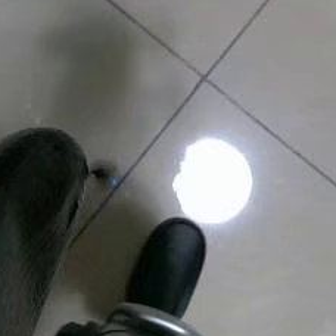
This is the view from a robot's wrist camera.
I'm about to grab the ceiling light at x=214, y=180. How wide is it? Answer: My estimate is 87 mm.
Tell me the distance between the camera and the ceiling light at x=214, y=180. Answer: 662 mm or so.
